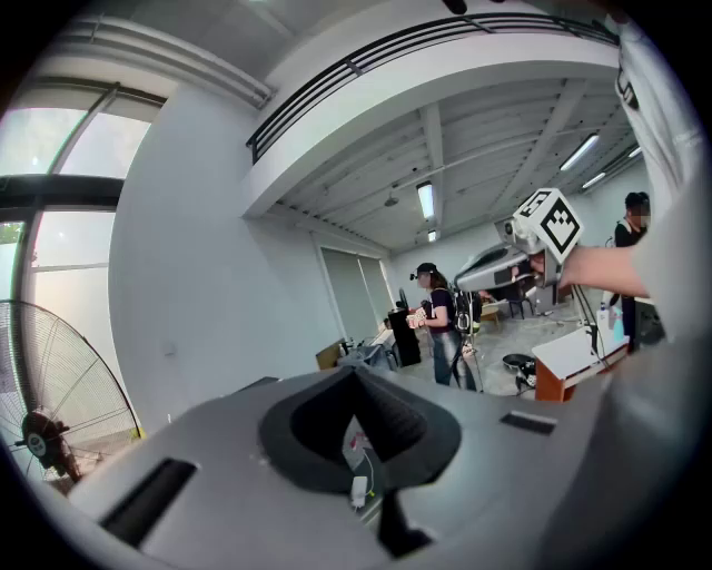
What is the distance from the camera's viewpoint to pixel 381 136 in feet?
4.252

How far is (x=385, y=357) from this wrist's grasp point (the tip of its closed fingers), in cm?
222.5

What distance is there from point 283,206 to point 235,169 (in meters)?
0.726

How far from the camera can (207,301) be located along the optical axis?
1.019 m

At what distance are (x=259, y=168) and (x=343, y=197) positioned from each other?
3.765ft

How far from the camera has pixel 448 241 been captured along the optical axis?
4.165m

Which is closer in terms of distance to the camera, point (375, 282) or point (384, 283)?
point (375, 282)

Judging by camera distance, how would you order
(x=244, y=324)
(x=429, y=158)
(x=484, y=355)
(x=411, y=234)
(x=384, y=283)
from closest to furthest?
(x=244, y=324)
(x=429, y=158)
(x=484, y=355)
(x=411, y=234)
(x=384, y=283)

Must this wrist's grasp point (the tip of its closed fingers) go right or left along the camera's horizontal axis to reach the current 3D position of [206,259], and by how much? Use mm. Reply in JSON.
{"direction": "left", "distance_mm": 1184}

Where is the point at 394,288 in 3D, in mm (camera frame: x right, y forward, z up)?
(1147, 4711, -132)

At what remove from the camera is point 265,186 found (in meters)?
1.259

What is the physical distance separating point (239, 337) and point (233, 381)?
343 millimetres

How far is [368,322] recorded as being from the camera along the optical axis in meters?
3.449

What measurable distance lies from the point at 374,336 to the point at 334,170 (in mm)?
3100

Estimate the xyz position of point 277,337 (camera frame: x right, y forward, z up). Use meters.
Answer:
(-0.727, 1.471, -0.509)

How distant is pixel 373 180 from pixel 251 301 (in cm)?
196.9

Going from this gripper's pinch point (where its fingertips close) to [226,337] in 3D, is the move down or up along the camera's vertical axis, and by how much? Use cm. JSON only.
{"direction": "down", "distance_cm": 35.7}

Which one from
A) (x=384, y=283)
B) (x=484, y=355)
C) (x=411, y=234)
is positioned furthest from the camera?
(x=384, y=283)

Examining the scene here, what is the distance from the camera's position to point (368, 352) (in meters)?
1.983

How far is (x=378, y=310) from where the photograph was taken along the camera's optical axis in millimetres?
4093

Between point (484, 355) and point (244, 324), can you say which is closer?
point (244, 324)

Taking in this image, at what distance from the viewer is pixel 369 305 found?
376.3cm

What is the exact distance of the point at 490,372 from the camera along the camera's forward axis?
1.695 m

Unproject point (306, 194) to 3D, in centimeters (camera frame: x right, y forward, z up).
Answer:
(-58.5, 187.2, 110.6)

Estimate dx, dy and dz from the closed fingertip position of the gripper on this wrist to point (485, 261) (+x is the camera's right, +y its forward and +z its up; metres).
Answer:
(0.192, 0.106, 0.089)

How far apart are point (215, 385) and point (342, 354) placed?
1458 millimetres

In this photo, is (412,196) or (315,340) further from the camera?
(412,196)
